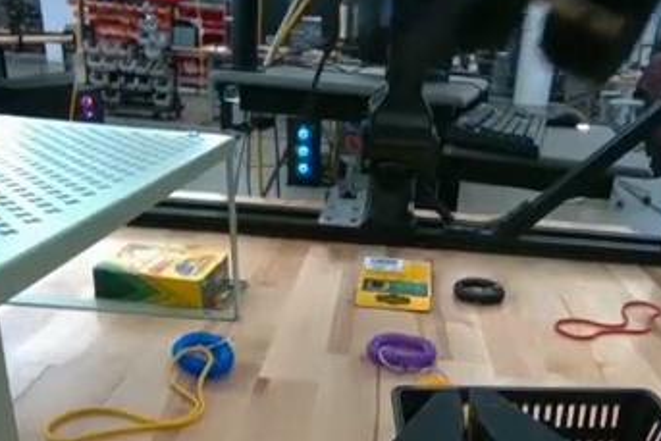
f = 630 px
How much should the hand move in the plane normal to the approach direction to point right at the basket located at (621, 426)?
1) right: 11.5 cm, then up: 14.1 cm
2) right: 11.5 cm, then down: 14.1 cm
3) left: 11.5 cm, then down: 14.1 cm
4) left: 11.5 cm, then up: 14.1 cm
2
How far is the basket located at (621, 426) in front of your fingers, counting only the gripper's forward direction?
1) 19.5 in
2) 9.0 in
2
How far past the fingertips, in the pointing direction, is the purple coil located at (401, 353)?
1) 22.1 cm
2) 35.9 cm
2
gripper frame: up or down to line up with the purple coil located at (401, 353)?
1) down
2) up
1
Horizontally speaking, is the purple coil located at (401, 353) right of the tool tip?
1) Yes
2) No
2
